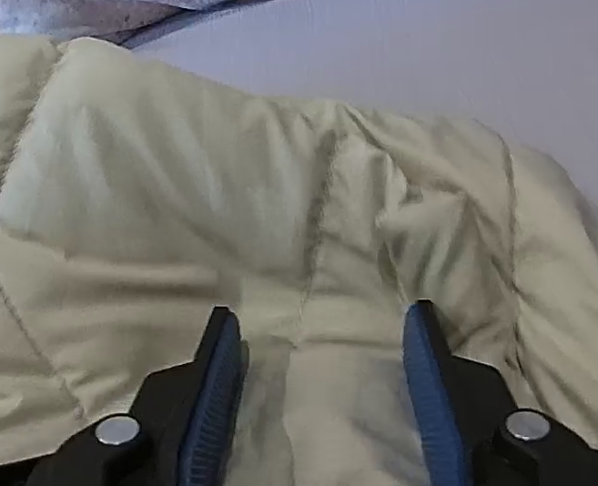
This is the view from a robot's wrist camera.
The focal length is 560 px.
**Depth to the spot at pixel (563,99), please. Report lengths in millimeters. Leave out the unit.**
212

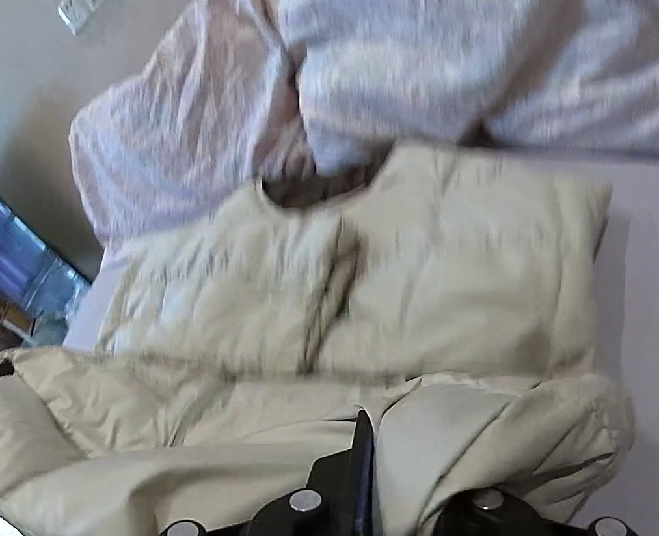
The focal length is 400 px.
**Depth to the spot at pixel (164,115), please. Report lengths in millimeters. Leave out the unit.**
537

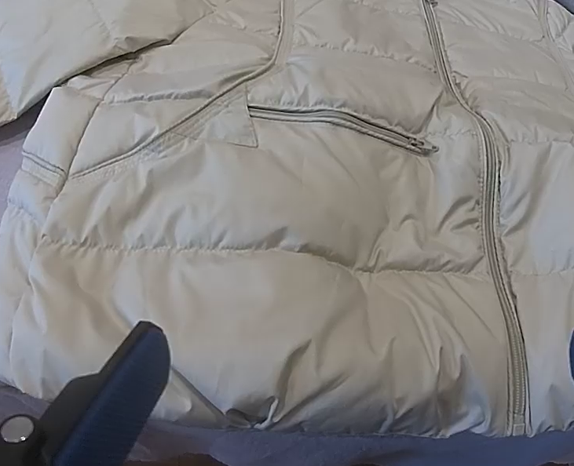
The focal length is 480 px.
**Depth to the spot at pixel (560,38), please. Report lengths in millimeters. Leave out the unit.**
436

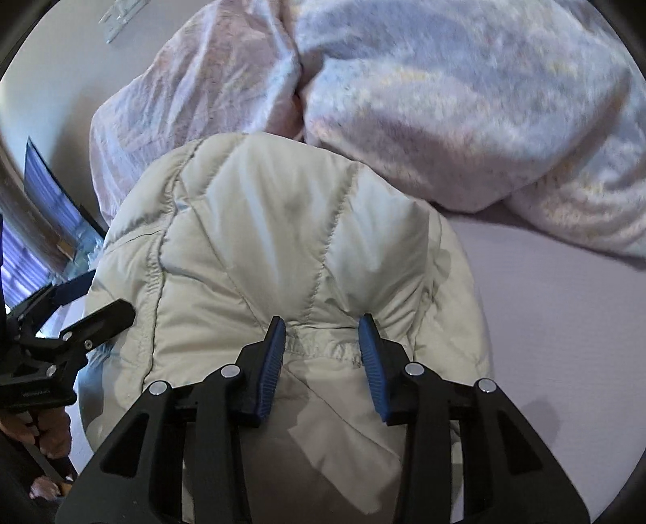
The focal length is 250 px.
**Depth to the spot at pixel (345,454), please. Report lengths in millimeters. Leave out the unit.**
66

